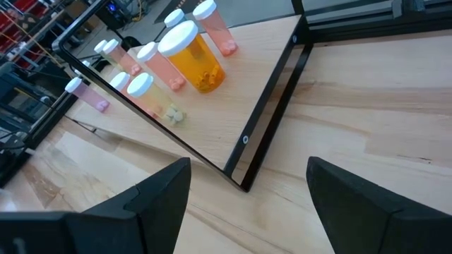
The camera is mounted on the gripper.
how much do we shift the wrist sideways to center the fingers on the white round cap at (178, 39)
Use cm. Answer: That's 5.0cm left.
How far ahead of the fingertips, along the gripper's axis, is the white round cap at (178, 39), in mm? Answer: The white round cap at (178, 39): 114mm.
